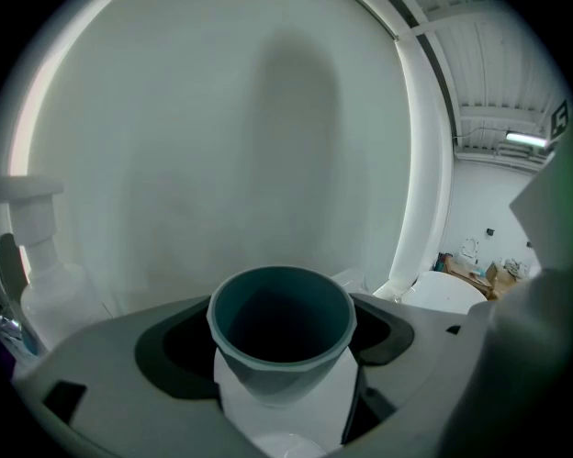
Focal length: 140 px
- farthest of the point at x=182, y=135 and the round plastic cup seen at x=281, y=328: The point at x=182, y=135
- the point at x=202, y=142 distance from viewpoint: 20 centimeters
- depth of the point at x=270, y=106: 23 centimeters
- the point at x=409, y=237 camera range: 70 centimeters
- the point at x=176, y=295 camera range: 24 centimeters
